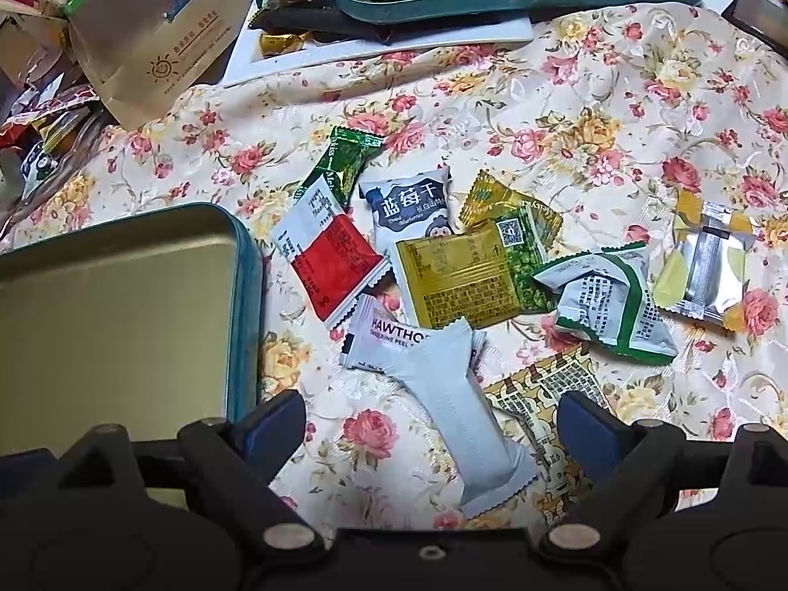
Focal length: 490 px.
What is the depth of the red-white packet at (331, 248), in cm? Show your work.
Actual size: about 3.9 cm
Edge pixels: (297, 275), (356, 229)
Size in pixels = sqrt((356 - 297)^2 + (275 - 229)^2) = 75 px
Depth = focal length * actual size / size in pixels = 490 * 3.9 / 75 = 25.5 cm
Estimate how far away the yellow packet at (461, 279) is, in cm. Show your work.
Actual size: about 5.3 cm
Edge pixels: (402, 293), (510, 268)
Size in pixels = sqrt((510 - 402)^2 + (293 - 268)^2) = 111 px
Depth = focal length * actual size / size in pixels = 490 * 5.3 / 111 = 23.4 cm
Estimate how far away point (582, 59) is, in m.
0.290
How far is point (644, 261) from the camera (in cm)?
22.2
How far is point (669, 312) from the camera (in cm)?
22.4
